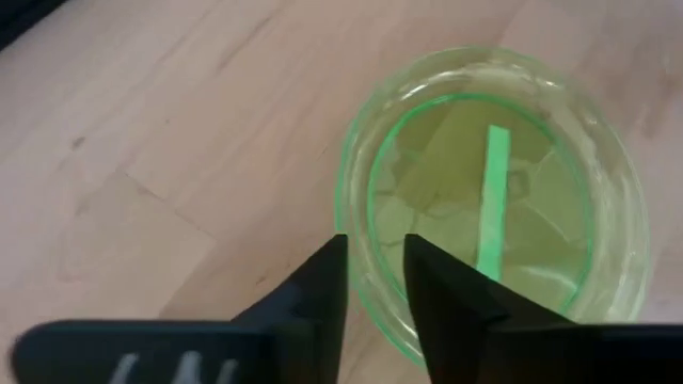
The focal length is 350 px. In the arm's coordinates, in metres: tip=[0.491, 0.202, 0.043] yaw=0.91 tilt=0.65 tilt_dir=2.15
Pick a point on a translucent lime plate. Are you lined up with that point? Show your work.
Translucent lime plate: at (490, 203)
Going straight down, the gripper lands at: (346, 264)
Gap right in the picture ≈ 0.071 m
Gap up in the picture ≈ 0.030 m
Picture right, in the arm's axes = (cos(yaw), sin(yaw)) = (cos(0.91), sin(0.91)) = (0.614, 0.790)
Picture up, in the arm's axes = (-sin(yaw), cos(yaw)) = (-0.790, 0.614)
Move = gap right × picture right + gap up × picture up = 0.071 × (0.614, 0.790) + 0.030 × (-0.790, 0.614) = (0.020, 0.075) m
Goal = tip + move = (0.491, 0.202) + (0.020, 0.075) = (0.511, 0.277) m
Distance to move = √(0.020² + 0.075²) = 0.078 m
Lined up (within 0.02 m)? 0.078 ≥ 0.02, so no
